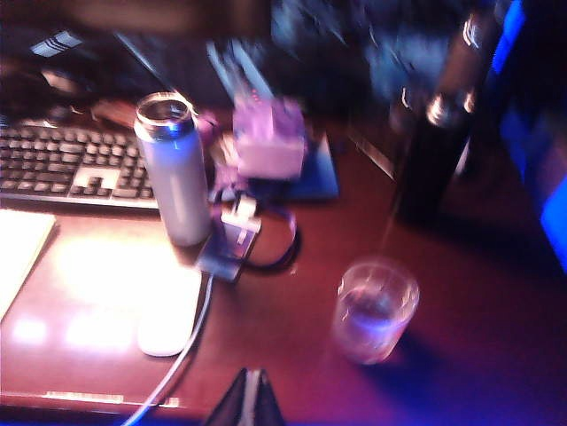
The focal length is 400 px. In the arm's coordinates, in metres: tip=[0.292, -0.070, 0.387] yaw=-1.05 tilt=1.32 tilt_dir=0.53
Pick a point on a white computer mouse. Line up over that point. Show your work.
White computer mouse: pixel (168, 315)
Spot straight below the gripper: below the picture
Offset right in the picture ≈ -0.141 m
Offset up in the picture ≈ 0.221 m
Picture right, in the arm's axes = (cos(yaw), sin(yaw)) = (cos(-1.05), sin(-1.05)) = (0.498, -0.867)
Picture up, in the arm's axes = (-sin(yaw), cos(yaw)) = (0.867, 0.498)
Move = offset right × picture right + offset up × picture up = -0.141 × (0.498, -0.867) + 0.221 × (0.867, 0.498) = (0.121, 0.232) m
Goal = tip + move = (0.292, -0.070) + (0.121, 0.232) = (0.413, 0.162) m
Length of the move = √(0.121² + 0.232²) = 0.262 m
Already lined up (within 0.02 m)? 0.262 ≥ 0.02, so no
